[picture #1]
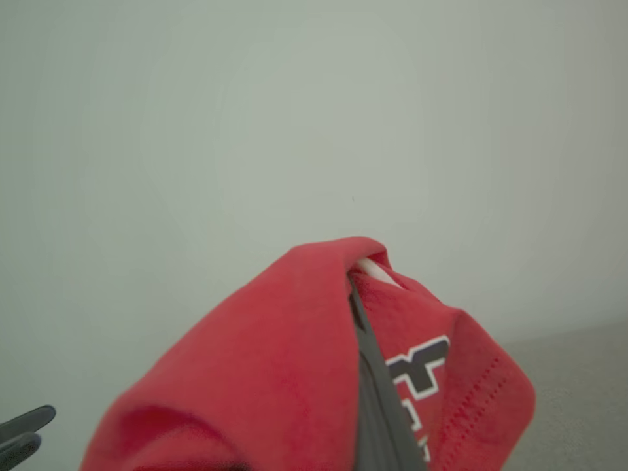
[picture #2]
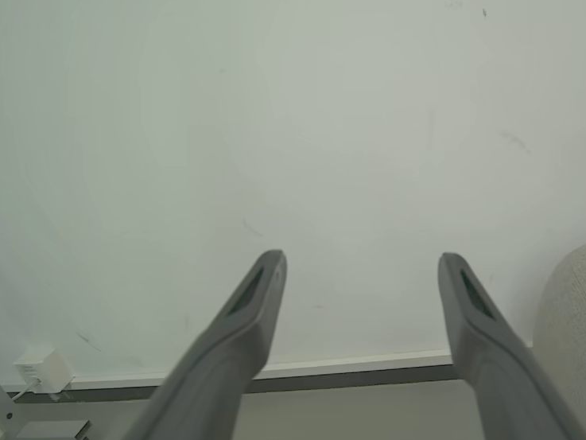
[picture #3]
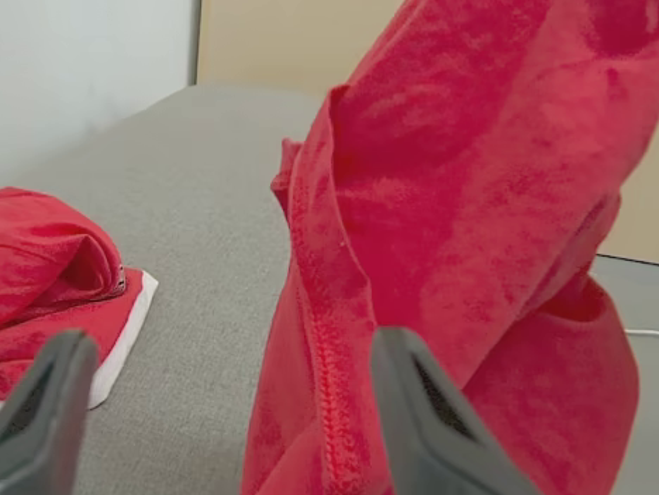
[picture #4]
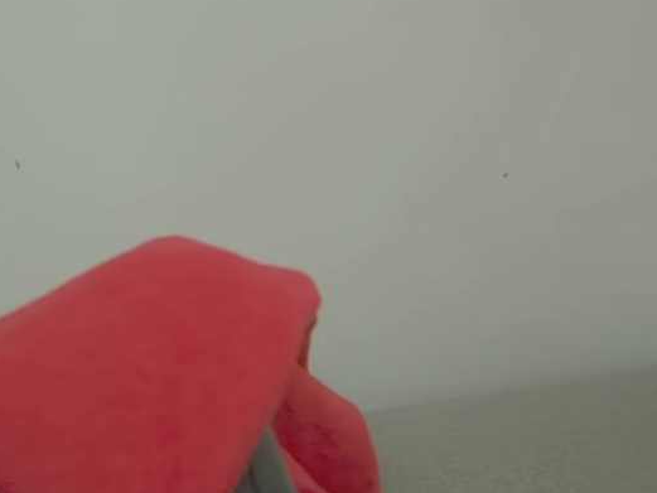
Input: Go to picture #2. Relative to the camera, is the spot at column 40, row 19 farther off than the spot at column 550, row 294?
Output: yes
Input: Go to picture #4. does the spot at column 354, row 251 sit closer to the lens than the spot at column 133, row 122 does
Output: no
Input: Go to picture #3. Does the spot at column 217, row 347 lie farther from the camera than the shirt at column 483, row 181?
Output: yes
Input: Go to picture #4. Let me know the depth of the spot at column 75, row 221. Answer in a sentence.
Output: Its depth is about 58.8 centimeters.
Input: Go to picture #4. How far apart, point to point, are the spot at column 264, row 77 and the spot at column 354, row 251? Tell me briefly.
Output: roughly 21.7 centimeters
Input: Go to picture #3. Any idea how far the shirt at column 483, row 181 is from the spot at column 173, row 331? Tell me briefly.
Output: Around 29.9 centimeters.
